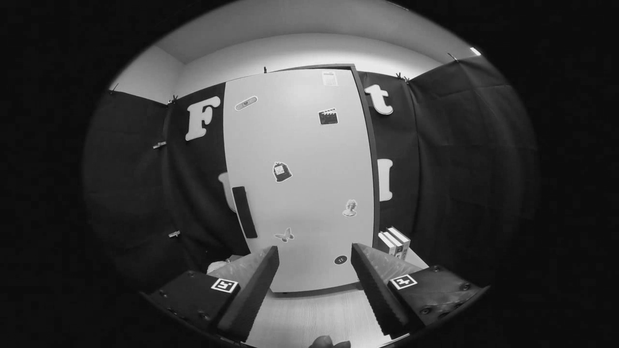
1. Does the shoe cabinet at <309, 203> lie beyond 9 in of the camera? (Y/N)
Y
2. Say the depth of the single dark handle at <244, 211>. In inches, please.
14.3 in
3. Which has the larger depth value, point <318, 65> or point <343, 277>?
point <343, 277>
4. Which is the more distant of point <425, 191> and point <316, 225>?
point <425, 191>
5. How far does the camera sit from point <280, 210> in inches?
14.8 in
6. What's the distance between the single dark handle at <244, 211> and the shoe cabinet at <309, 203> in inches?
6.5 in
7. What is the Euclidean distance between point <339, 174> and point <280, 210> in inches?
6.9 in
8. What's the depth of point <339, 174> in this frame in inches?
15.1 in
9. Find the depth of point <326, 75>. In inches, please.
13.7 in
